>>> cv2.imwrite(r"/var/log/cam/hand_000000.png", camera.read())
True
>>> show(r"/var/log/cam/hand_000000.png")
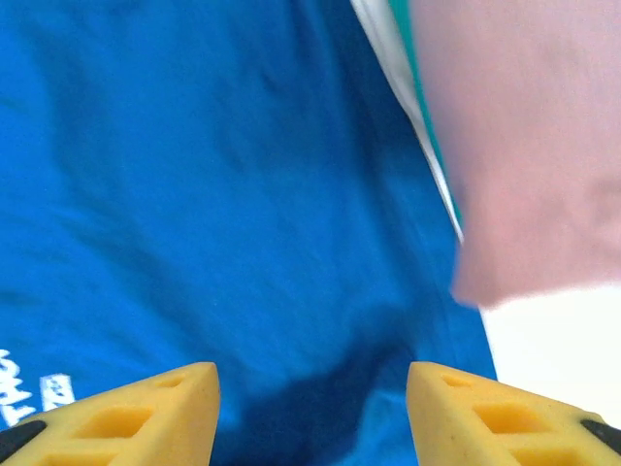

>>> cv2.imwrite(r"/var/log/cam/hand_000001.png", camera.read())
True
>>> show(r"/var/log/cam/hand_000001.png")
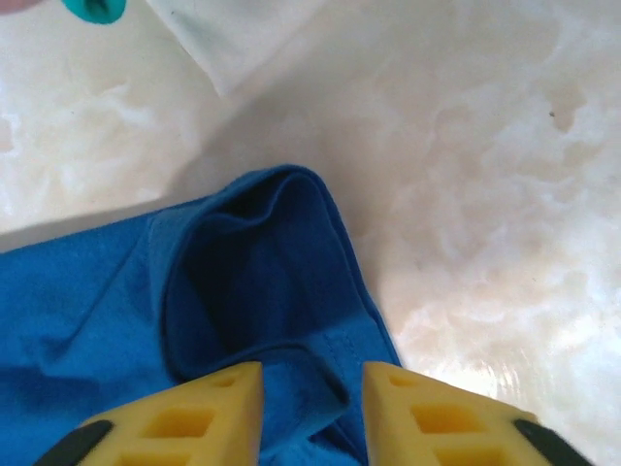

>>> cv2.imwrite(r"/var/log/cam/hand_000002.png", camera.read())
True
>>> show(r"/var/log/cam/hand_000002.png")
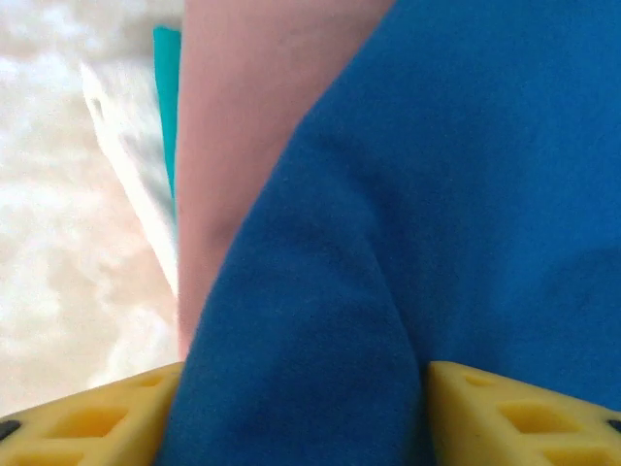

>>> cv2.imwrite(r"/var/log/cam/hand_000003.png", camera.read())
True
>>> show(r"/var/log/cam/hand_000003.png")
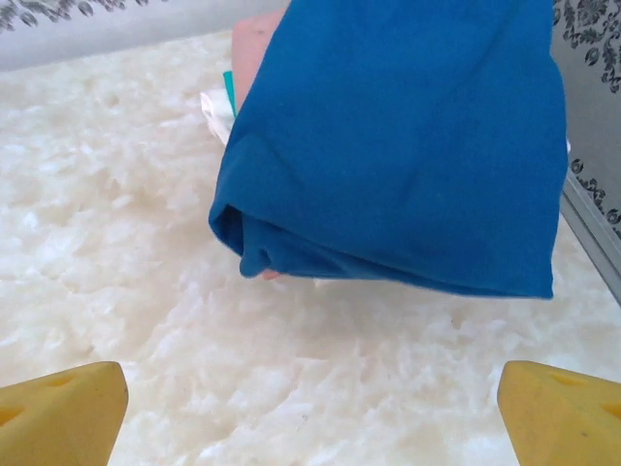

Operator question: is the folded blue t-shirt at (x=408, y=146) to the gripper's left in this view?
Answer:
no
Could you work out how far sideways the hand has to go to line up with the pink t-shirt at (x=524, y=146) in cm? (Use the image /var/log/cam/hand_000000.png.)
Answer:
6.1 cm to the right
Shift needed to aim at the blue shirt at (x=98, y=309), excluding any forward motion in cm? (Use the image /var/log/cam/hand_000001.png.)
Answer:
6.6 cm to the left and 0.1 cm up
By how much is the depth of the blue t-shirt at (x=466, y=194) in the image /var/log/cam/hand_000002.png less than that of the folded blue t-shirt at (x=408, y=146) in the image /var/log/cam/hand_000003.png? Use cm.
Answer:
13.2 cm
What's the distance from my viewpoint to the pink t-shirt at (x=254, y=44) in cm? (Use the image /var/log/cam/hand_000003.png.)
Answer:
approx. 30.1 cm
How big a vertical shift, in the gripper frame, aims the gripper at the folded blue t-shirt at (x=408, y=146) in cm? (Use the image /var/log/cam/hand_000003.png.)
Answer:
2.2 cm up
